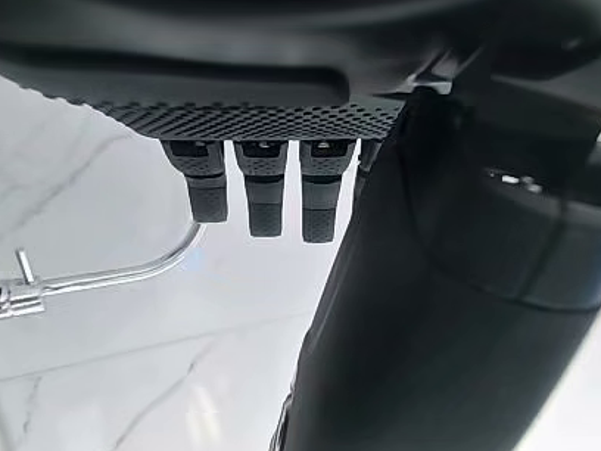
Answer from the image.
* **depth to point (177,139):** 122 millimetres
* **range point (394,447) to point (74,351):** 668 millimetres
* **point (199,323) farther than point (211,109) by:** 617 millimetres
